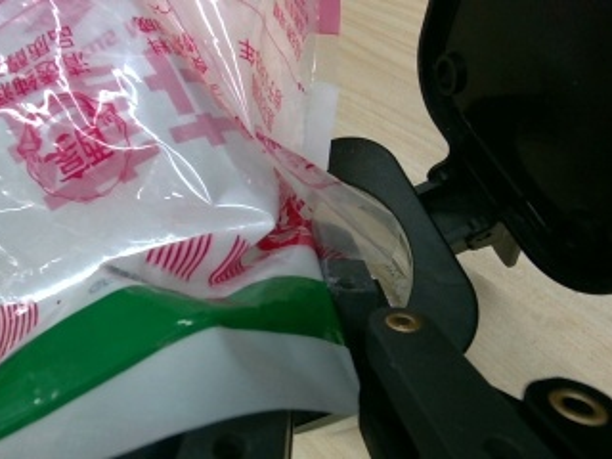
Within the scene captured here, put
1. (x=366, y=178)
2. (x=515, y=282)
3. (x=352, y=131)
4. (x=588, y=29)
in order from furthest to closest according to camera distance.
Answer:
1. (x=352, y=131)
2. (x=515, y=282)
3. (x=366, y=178)
4. (x=588, y=29)

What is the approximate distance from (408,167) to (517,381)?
0.106 m

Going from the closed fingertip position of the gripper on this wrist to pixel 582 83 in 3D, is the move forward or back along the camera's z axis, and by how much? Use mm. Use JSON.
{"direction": "back", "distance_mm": 37}

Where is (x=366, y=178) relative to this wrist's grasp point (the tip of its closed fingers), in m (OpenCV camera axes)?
(0.017, -0.021, 0.008)

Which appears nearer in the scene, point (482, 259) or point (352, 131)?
point (482, 259)

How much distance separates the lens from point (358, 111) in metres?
0.236

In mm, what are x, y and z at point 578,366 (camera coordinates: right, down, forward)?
(101, 51, 163)

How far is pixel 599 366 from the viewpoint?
0.161 m

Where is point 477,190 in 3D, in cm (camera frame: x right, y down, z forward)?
(4.4, -1.0, 11.0)

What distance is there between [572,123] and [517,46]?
19mm

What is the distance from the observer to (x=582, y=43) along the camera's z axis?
73 mm

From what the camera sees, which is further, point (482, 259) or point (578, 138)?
point (482, 259)

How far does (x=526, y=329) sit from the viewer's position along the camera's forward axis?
17.2cm

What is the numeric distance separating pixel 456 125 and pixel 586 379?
0.115 meters

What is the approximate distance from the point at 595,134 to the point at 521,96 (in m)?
0.018

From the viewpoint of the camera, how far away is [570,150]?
0.082 meters

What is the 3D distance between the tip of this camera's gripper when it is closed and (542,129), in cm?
6.0

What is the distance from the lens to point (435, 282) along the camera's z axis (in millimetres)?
104

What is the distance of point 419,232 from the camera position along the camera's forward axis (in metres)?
0.113

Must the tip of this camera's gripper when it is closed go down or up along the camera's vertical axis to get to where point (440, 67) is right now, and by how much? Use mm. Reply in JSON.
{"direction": "up", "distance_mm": 48}

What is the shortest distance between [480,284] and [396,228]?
0.090 m

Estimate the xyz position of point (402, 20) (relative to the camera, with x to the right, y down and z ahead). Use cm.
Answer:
(5.8, -12.7, 25.7)

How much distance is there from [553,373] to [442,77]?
12.2 centimetres

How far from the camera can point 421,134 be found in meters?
0.220

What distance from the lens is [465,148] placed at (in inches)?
4.34

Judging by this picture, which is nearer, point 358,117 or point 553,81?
point 553,81

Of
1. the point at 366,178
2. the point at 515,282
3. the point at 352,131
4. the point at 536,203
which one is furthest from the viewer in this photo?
the point at 352,131
